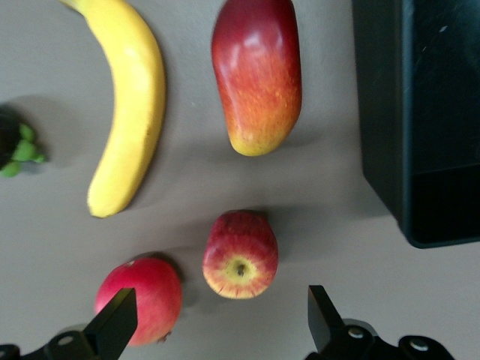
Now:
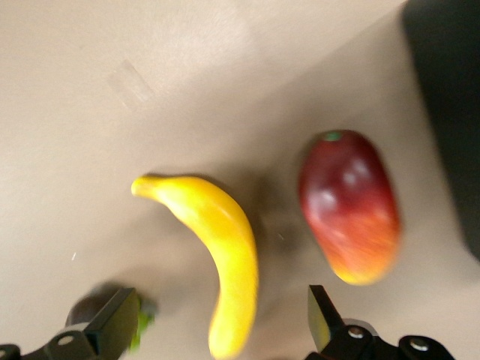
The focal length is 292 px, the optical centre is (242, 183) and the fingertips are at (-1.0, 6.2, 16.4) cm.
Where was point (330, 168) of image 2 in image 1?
[243, 18]
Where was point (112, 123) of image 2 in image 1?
out of view
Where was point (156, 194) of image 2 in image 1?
[76, 1]
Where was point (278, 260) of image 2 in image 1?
[186, 128]
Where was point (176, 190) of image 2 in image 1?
[97, 0]
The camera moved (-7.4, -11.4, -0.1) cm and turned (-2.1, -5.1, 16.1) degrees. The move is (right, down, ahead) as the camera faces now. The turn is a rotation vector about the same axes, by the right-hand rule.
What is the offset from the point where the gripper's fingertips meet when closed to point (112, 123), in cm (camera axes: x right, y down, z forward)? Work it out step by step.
In image 1: out of view, so can't triangulate
Depth ~ 21.7 cm
Right of the camera = (x - centre x) * depth / focal length = (112 - 242) * 21.7 / 292 = -9.7 cm
Down from the camera = (y - centre y) * depth / focal length = (123 - 183) * 21.7 / 292 = -4.5 cm
From the fingertips = (right, down, depth) - fingertips = (-9.7, -4.5, 21.7) - (-1.0, 6.2, 16.4) = (-8.7, -10.7, 5.3) cm
Is that point where the fingertips would close? no
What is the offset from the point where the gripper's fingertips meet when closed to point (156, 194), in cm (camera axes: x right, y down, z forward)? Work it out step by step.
In image 1: (76, 1)
Lens distortion: small
Corrected for the turn = (76, 1) rotated by (2.1, 5.1, -16.1) degrees = (63, 44)
Disparity in y = 44 - 194 = -150 px
Pixels from centre = 44 - 183 = -139 px
Depth = (focal length * move down - pixels from centre * move ahead) / disparity = (292 * (-11.4) - (-139) * (-0.1)) / (-150) = (-3328.8 - 13.9) / (-150) = -3342.7 / (-150) = 22.3 cm
Right of the camera = (x - centre x) * depth / focal length = (156 - 242) * 22.3 / 292 = -6.6 cm
Down from the camera = (y - centre y) * depth / focal length = (194 - 183) * 22.3 / 292 = 0.8 cm
From the fingertips = (right, down, depth) - fingertips = (-6.6, 0.8, 22.3) - (-1.0, 6.2, 16.4) = (-5.6, -5.4, 5.9) cm
Is that point where the fingertips would close? no
